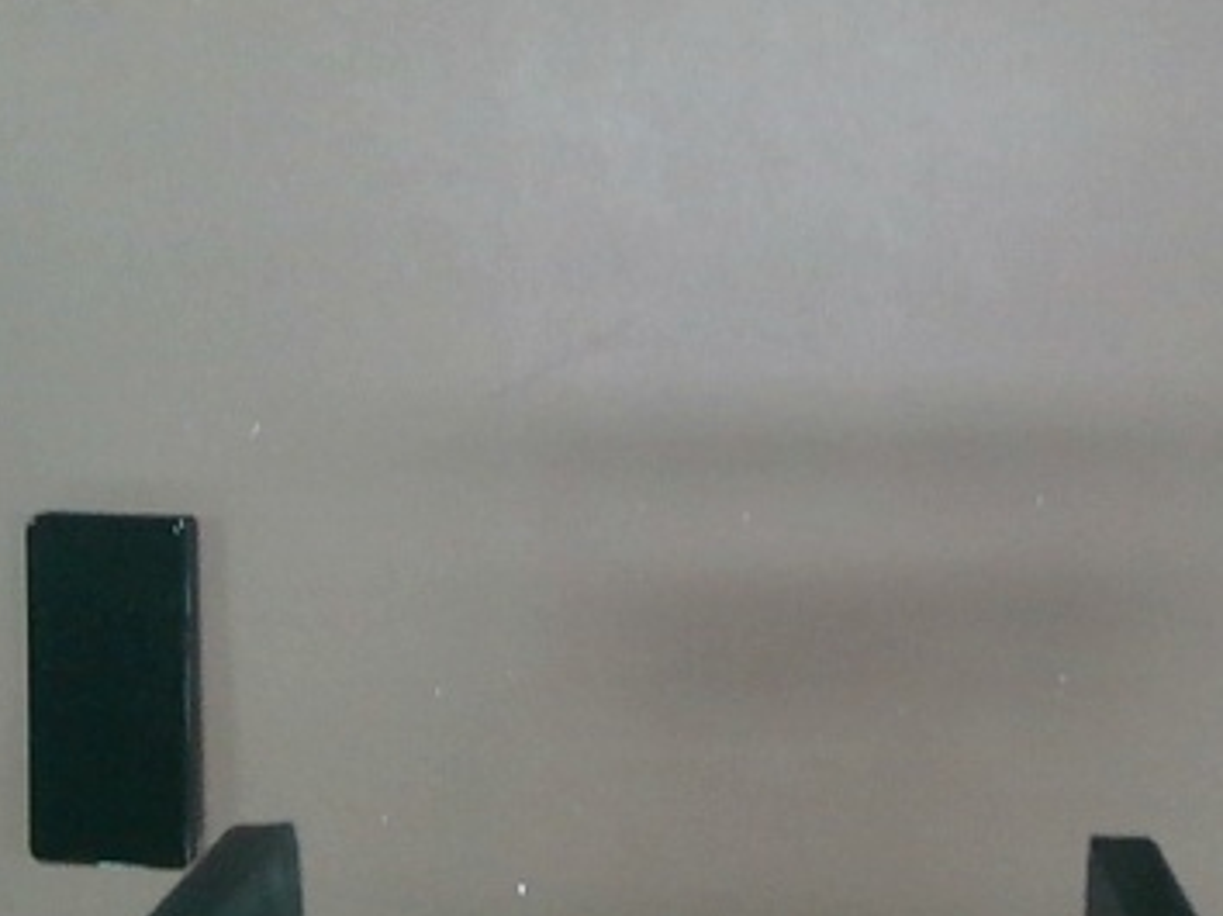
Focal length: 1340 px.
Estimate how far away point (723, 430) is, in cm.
57.5
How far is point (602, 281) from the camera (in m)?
0.570
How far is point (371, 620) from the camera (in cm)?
58.5
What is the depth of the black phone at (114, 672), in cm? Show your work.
True size ≈ 15.5 cm
Edge pixels: (114, 516), (114, 862)
Size in the image = 862 - 516 = 346 px
Depth = focal length * true size / size in the image = 1340 * 15.5 / 346 = 60.0 cm
